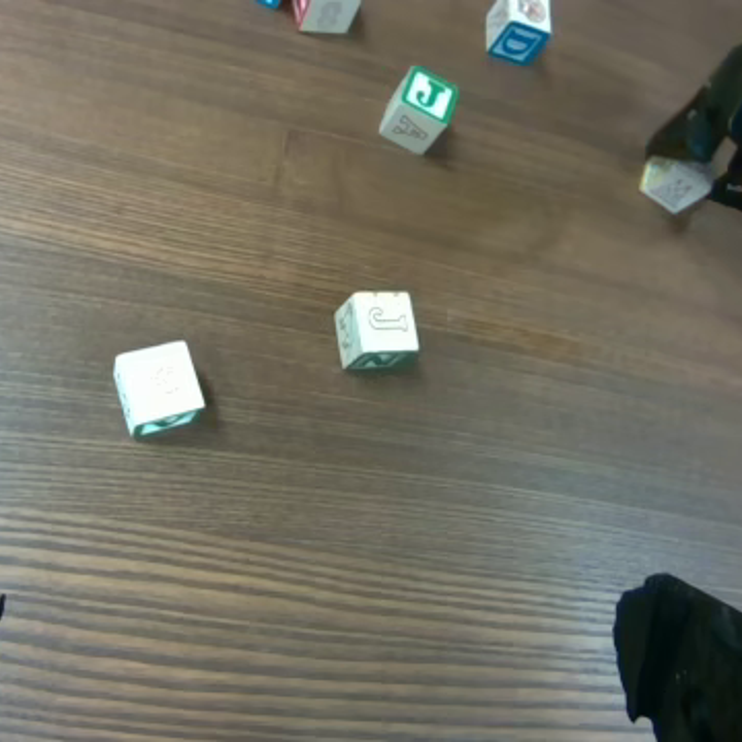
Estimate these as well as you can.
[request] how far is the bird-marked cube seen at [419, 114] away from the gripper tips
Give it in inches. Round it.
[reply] 13 in
